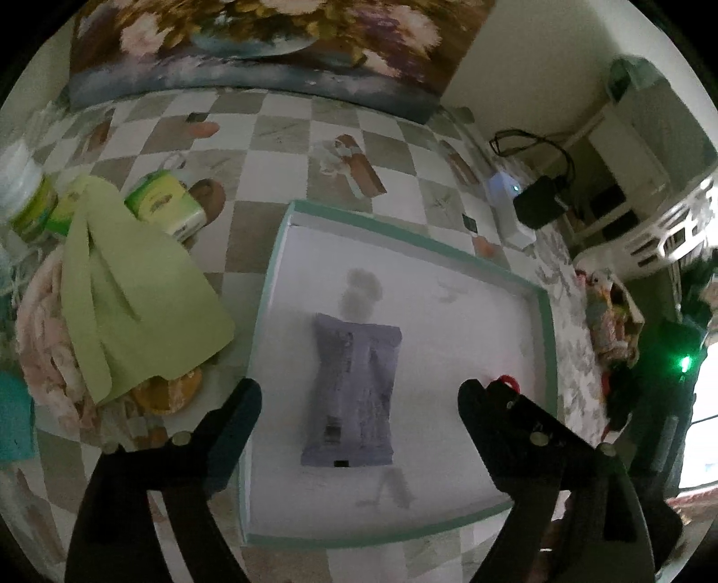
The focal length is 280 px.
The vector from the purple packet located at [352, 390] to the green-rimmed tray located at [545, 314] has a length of 25.0cm.
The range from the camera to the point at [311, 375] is 18.2cm.
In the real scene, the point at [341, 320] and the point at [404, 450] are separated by 11.0cm, point to point.
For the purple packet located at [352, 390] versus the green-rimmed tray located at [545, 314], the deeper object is the green-rimmed tray.
